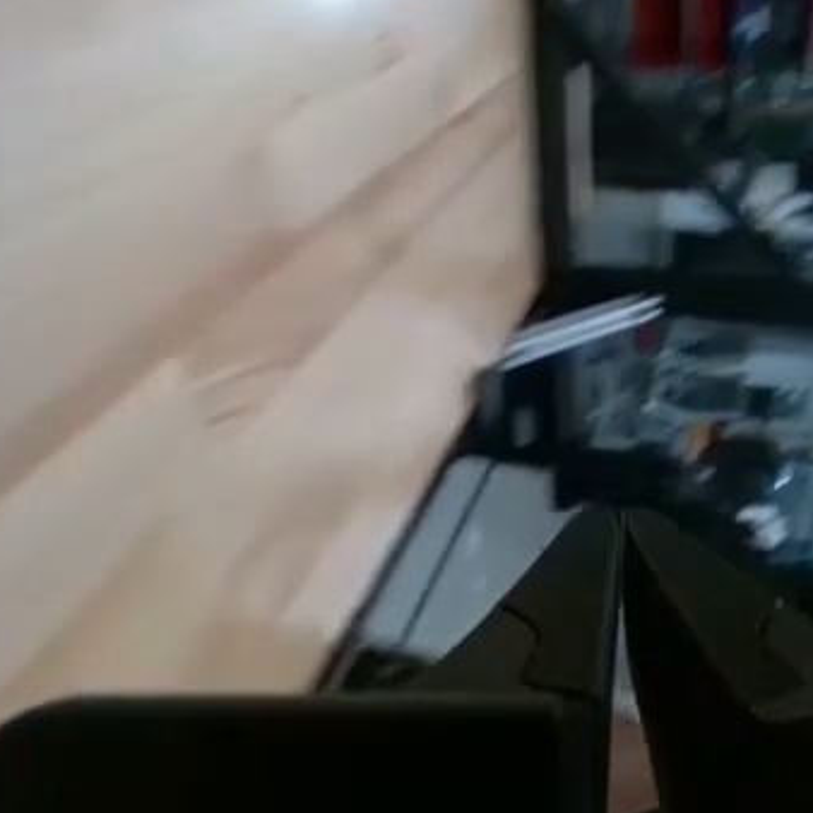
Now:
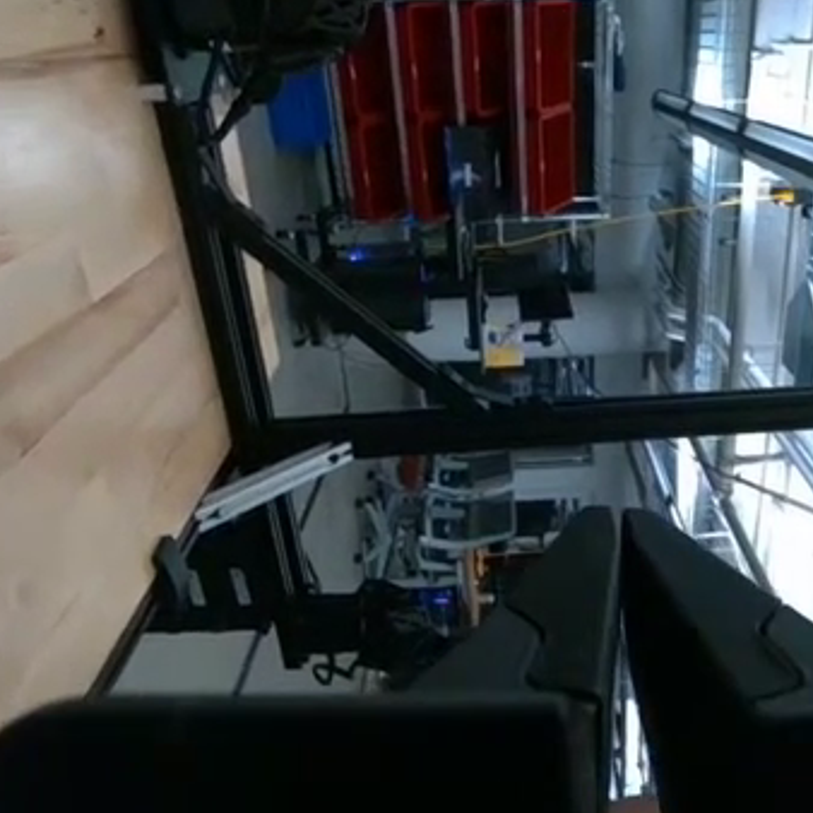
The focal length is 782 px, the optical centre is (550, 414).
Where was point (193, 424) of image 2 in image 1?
[514, 259]
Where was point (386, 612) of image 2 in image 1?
[656, 477]
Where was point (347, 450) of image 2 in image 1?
[657, 305]
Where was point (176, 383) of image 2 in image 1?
[506, 214]
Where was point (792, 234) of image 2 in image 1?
out of view
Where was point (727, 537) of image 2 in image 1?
out of view
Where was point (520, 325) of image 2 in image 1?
[792, 197]
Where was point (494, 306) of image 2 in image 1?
[768, 172]
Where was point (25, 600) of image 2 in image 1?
[380, 410]
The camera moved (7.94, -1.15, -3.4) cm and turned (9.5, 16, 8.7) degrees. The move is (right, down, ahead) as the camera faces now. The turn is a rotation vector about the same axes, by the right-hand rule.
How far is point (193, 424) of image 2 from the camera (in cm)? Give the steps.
Same point in image 1: (514, 259)
Lens distortion: small
Corrected for the turn = (514, 259) rotated by (-9.5, -16, -8.7) degrees = (275, 411)
Shift in x = 275 - 193 = 82 px
Pixels from centre = 275 - 550 = -275 px
Depth = (focal length * move right - pixels from centre * move ahead) / shift = (782 * 7.94 - (-275) * (-3.4)) / 82 = (6209.08 - 935) / 82 = 5274.08 / 82 = 64.3 cm
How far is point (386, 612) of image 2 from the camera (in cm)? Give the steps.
Same point in image 1: (656, 477)
Lens distortion: small
Corrected for the turn = (656, 477) rotated by (-9.5, -16, -8.7) degrees = (455, 610)
Shift in x = 455 - 386 = 69 px
Pixels from centre = 455 - 550 = -95 px
Depth = (focal length * move right - pixels from centre * move ahead) / shift = (782 * 7.94 - (-95) * (-3.4)) / 69 = (6209.08 - 323) / 69 = 5886.08 / 69 = 85.3 cm
